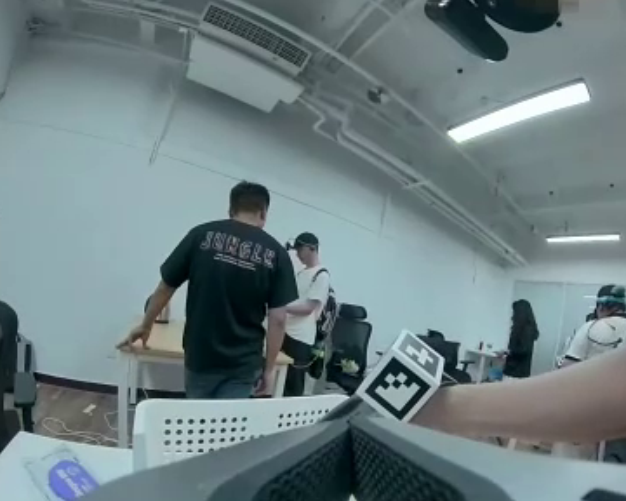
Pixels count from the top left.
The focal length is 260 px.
Between the spot at pixel 345,49 and the basket @ 230,425, the one closer to the camera is the basket @ 230,425.
The camera is separated from the spot at pixel 122,289 by 6.7 feet.
The range from the camera to the spot at pixel 499,244 is 13.2 feet.
For the spot at pixel 110,267 versus the spot at pixel 559,153, the deeper object is the spot at pixel 559,153.
Measured from the camera, the farther of the spot at pixel 553,94 and the spot at pixel 239,411 is the spot at pixel 553,94.
Measured in 3D, the distance from the spot at pixel 122,289 to the basket @ 230,425 is 7.5 feet.
